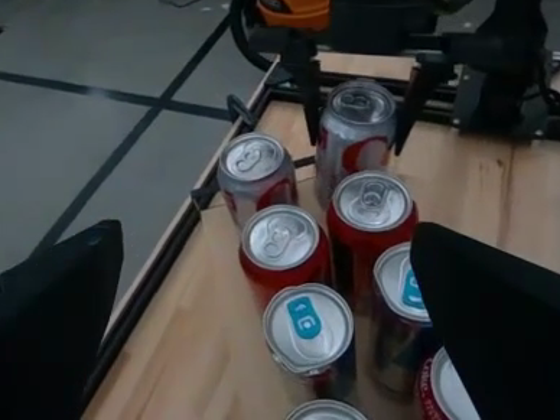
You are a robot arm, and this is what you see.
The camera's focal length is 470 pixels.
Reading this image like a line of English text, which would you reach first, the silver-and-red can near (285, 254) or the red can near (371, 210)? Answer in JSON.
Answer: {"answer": "the silver-and-red can"}
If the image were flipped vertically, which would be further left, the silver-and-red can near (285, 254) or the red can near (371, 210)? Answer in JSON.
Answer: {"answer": "the silver-and-red can"}
